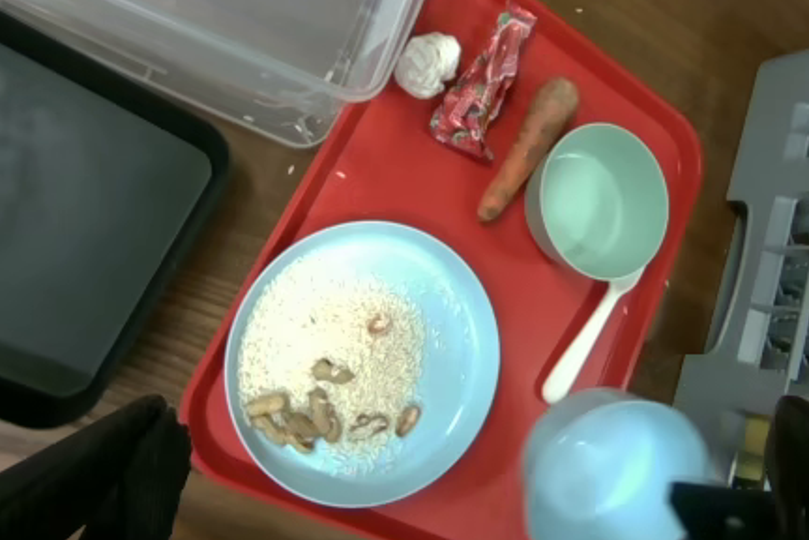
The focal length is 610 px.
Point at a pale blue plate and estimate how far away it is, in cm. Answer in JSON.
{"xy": [386, 250], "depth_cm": 42.0}
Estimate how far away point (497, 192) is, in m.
0.456
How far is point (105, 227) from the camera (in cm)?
36.1
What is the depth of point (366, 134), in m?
0.432
